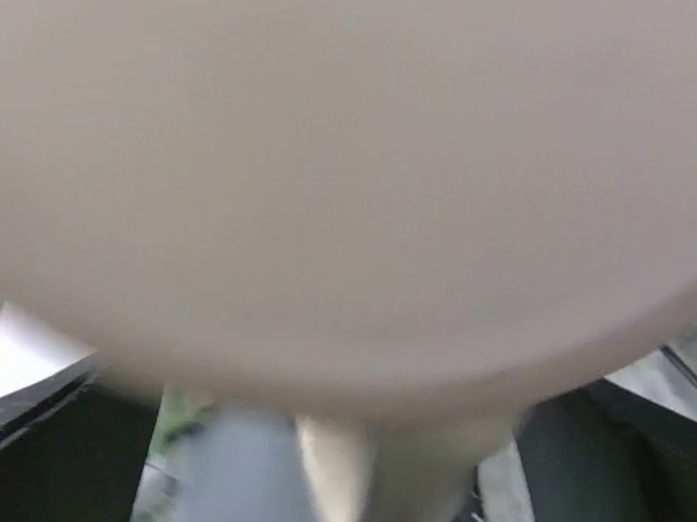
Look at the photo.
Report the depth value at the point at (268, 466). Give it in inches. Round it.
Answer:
30
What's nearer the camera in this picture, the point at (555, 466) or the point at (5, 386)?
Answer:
point at (555, 466)
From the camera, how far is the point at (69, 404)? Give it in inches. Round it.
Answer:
4
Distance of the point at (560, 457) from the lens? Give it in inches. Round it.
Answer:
4
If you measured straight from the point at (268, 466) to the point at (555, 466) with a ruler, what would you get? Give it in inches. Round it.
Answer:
28
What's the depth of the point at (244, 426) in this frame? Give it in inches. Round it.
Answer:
34
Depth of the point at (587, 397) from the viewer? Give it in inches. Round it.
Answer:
4
